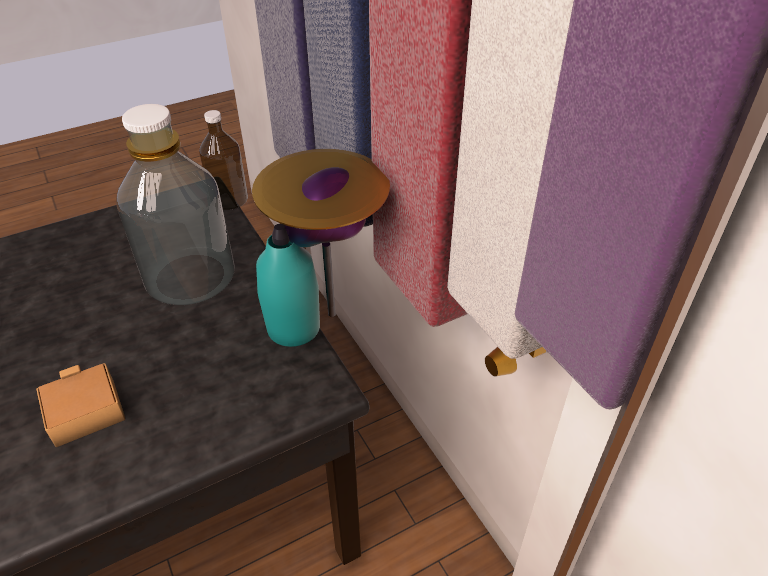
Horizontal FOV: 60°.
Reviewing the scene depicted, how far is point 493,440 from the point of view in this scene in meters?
1.746

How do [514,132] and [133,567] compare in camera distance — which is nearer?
[514,132]

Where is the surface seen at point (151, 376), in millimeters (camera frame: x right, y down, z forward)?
(-516, 196, 1465)

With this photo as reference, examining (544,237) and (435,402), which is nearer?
(544,237)

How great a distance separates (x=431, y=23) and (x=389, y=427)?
1532 mm

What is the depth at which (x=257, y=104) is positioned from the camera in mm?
2651

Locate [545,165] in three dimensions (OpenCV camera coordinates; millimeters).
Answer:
(218, -166, 894)

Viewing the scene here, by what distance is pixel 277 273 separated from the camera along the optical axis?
4.527ft

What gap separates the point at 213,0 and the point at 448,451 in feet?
13.093

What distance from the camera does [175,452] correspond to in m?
1.324

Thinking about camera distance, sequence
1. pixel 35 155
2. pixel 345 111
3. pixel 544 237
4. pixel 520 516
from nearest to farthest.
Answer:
pixel 544 237 < pixel 345 111 < pixel 520 516 < pixel 35 155

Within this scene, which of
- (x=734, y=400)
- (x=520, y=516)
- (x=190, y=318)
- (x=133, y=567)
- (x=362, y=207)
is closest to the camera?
(x=734, y=400)

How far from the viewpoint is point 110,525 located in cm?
123.1

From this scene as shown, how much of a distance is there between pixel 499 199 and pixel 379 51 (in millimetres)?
395

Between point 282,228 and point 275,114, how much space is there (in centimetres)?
67.4

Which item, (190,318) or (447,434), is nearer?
(190,318)

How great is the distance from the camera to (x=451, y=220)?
4.070 feet

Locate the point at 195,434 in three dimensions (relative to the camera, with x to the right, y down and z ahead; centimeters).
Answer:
(-38.6, 30.0, 135.4)

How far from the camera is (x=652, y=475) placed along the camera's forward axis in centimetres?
105.5

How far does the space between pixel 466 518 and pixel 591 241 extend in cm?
139.5

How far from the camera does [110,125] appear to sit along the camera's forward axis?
3764 millimetres

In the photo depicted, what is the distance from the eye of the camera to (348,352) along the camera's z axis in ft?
8.260

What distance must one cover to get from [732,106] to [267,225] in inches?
102.75
